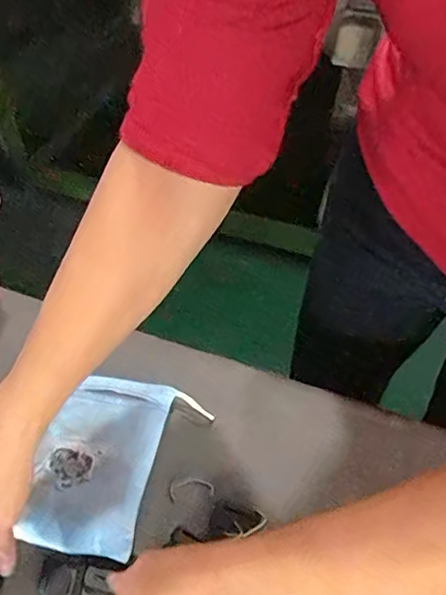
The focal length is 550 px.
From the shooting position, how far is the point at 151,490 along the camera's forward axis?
0.440 metres

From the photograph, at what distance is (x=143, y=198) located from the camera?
1.117ft

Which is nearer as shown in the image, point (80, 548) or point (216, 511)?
point (80, 548)

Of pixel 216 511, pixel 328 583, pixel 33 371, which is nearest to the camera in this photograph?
pixel 328 583

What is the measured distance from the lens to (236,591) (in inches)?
10.69

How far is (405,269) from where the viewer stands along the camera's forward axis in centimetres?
50.6

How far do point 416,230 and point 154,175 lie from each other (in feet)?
0.688

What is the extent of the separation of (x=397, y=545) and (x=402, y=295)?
1.086 ft

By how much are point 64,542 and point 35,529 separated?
0.025 m

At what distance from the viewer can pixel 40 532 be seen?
15.44 inches

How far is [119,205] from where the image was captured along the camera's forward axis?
338mm

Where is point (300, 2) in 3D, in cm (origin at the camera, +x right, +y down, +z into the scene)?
(3.4, -13.4, 28.2)

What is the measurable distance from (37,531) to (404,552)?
27.8 centimetres

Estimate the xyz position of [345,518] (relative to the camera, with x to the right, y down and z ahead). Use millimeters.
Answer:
(63, 115, 275)

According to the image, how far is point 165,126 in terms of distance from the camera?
32.7 cm

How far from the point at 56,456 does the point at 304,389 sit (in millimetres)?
236

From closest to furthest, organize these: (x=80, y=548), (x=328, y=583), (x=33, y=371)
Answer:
(x=328, y=583), (x=33, y=371), (x=80, y=548)

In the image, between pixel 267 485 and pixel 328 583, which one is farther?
pixel 267 485

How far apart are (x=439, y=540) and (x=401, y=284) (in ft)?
1.038

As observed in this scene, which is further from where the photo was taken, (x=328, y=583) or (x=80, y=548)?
(x=80, y=548)

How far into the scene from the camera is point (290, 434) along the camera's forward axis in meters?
0.490

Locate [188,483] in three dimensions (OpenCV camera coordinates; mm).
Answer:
(-29, 160, 447)

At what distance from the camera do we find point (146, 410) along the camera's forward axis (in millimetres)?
463
